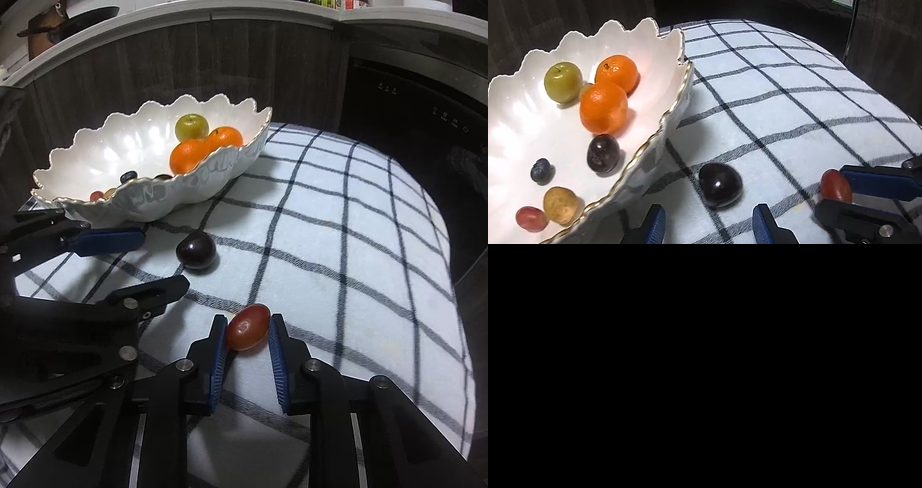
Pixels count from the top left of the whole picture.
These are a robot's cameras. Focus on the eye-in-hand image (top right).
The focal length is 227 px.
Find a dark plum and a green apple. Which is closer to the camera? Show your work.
Dark plum: pixel (721, 184), depth ≈ 13.1 cm
Green apple: pixel (562, 81), depth ≈ 19.7 cm
Compare the depths: 13.1 < 19.7
Closer: dark plum
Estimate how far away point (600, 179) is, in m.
0.153
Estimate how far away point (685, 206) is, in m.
0.145
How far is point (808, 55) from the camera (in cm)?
25.1
